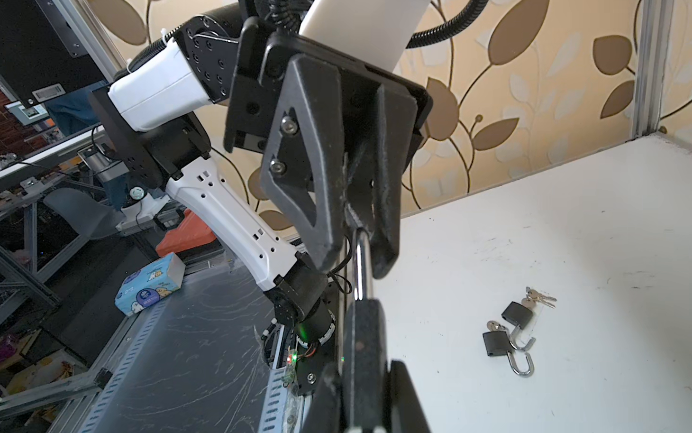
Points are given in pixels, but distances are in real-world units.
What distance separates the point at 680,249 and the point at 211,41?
2.111 feet

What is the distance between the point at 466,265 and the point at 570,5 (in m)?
0.516

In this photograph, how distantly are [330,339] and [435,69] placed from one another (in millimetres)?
531

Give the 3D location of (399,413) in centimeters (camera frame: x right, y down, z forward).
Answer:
(1.3, 4.3, 7.6)

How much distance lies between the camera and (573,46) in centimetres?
61.2

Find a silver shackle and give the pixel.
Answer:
(363, 272)

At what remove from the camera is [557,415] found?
0.357 meters

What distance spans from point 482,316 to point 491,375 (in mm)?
85

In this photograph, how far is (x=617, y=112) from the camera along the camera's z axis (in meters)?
0.680

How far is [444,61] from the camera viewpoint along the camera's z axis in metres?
0.631

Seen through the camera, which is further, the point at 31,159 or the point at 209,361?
the point at 31,159

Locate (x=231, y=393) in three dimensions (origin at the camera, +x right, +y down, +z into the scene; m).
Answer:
(-0.185, 0.269, 0.551)

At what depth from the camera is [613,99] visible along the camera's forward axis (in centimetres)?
66.5

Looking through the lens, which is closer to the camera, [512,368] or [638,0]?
[512,368]

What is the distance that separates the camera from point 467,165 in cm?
75.4

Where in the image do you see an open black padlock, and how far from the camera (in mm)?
[516, 314], 450 mm

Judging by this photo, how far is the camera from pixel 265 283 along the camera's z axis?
46.9cm

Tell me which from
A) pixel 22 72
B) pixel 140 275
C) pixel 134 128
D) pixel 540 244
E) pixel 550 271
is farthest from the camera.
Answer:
pixel 140 275

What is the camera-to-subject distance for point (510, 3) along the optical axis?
0.575m
